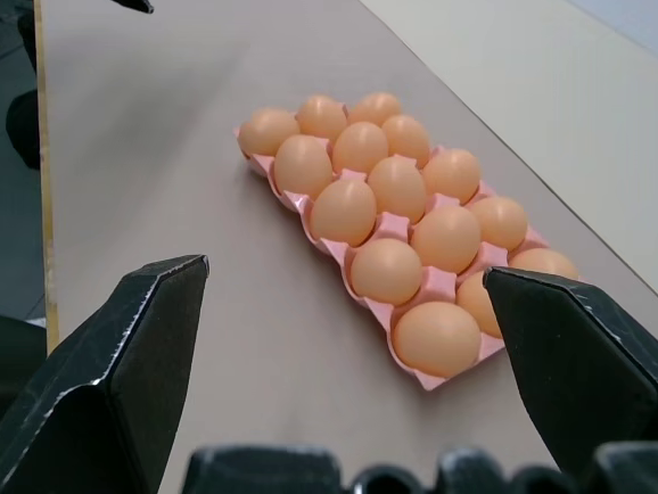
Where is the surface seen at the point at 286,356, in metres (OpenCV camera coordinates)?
(-0.023, 0.060, 0.247)

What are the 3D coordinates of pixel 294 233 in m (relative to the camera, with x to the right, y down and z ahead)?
(-0.024, -0.009, 0.312)

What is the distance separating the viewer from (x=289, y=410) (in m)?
0.227

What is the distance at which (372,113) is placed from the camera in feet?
1.163

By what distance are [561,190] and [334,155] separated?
201 mm

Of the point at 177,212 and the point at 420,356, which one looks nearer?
the point at 420,356

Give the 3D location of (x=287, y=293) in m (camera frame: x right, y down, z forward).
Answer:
(-0.025, 0.028, 0.276)

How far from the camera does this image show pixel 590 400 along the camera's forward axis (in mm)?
69

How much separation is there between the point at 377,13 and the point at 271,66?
0.723ft

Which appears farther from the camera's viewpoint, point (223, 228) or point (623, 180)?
point (623, 180)

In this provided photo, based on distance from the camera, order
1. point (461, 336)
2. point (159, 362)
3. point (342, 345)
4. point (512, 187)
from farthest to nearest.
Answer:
point (512, 187)
point (342, 345)
point (461, 336)
point (159, 362)

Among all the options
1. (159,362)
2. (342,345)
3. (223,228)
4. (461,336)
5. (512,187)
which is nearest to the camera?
(159,362)

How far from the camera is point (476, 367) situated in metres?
0.258

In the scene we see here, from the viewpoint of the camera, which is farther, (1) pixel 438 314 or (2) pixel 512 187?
(2) pixel 512 187

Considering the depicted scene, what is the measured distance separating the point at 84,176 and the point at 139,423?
30.6 centimetres

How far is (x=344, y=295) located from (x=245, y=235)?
79 millimetres

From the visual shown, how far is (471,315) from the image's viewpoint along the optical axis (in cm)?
23.7

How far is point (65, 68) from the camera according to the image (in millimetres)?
414

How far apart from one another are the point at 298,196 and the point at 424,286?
0.317 feet

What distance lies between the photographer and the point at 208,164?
0.345 meters

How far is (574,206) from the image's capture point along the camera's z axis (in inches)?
14.45

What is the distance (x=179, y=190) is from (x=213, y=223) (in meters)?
0.042

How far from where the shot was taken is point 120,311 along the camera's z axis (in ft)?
0.218
